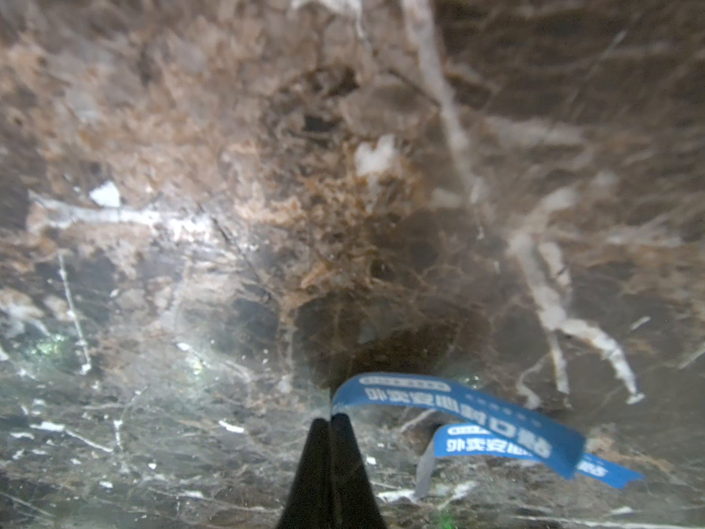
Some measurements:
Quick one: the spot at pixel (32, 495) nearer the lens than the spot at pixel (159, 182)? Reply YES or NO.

NO

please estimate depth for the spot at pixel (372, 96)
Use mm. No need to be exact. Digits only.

57

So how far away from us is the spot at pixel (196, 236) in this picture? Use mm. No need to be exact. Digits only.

70

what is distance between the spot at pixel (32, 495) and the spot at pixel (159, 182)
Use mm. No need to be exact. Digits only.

185

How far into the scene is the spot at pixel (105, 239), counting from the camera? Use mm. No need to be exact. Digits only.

69

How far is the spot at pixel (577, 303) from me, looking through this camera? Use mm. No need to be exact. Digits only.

85

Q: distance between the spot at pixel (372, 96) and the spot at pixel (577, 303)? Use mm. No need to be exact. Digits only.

74

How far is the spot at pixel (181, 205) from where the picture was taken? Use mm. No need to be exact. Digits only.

66

